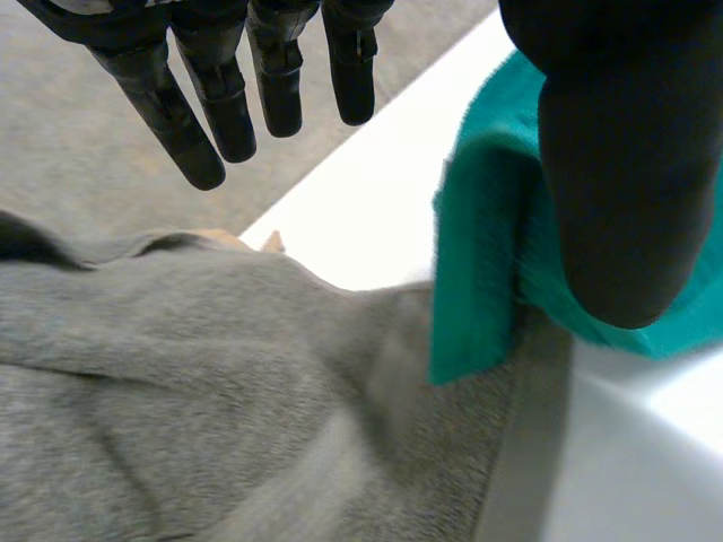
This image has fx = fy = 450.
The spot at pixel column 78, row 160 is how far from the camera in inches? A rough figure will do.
About 22 inches from the camera.
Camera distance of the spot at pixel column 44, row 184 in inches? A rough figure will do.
Somewhere near 22 inches.
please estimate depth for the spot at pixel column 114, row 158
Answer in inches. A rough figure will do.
Depth: 23 inches.
